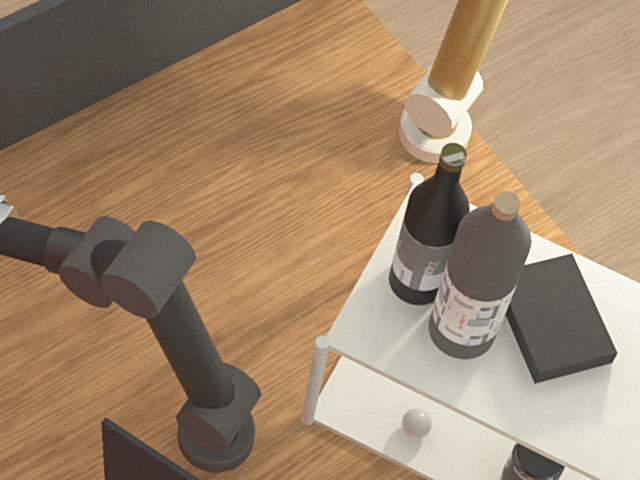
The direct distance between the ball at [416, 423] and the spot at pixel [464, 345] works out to 23cm.
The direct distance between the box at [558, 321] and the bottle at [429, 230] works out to 25cm.
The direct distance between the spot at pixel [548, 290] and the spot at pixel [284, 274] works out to 45cm.
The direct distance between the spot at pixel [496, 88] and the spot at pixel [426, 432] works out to 127cm.
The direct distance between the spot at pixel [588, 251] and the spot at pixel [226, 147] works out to 96cm.
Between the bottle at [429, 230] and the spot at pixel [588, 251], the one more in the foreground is the bottle at [429, 230].
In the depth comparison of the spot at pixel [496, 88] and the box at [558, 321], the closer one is the box at [558, 321].
